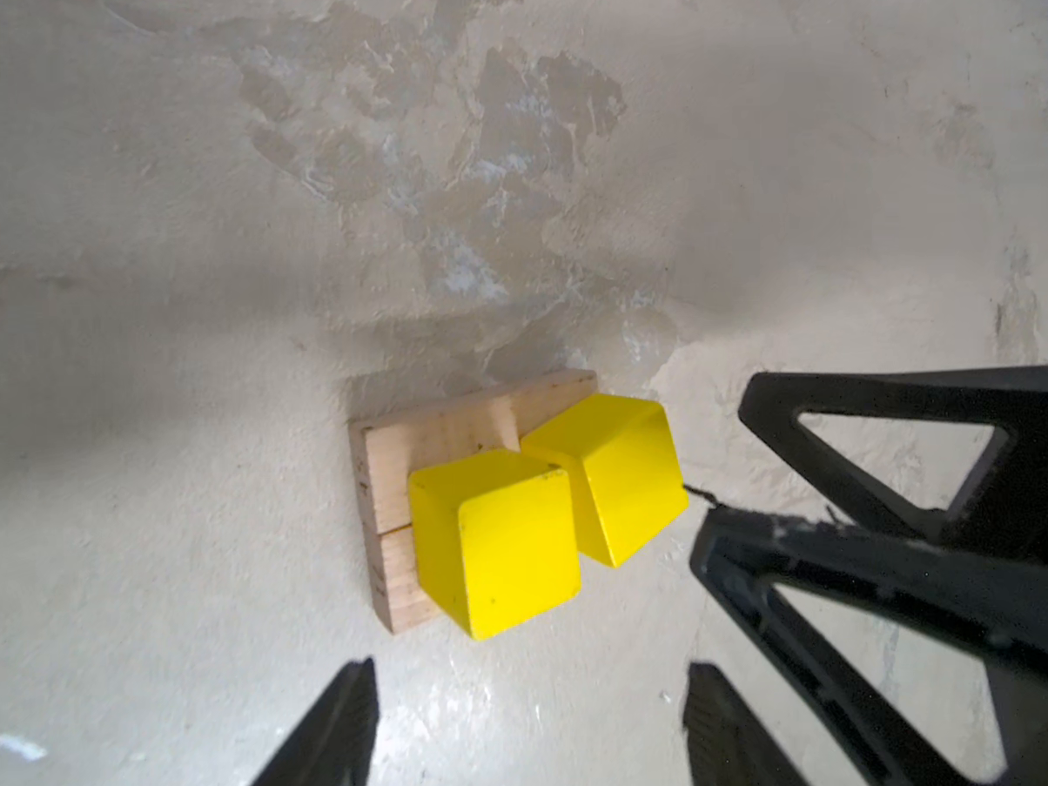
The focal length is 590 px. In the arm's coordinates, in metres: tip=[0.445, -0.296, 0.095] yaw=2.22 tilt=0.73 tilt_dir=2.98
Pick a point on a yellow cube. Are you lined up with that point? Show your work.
Yellow cube: at (492, 502)
Going straight down, the gripper lands at: (388, 528)
Gap right in the picture: about 0.012 m
Gap up in the picture: about 0.011 m
Picture right, in the arm's axes = (cos(yaw), sin(yaw)) = (cos(2.22), sin(2.22)) = (-0.605, 0.797)
Picture up, in the arm's axes = (-sin(yaw), cos(yaw)) = (-0.797, -0.605)
Move = gap right * picture right + gap up * picture up = 0.012 * (-0.605, 0.797) + 0.011 * (-0.797, -0.605) = (-0.016, 0.003) m
New position = tip + move = (0.445, -0.296) + (-0.016, 0.003) = (0.429, -0.293) m
Distance to move = sqrt((-0.016)^2 + 0.003^2) = 0.016 m
Lined up (within 0.02 m)? 0.016 < 0.02, so yes
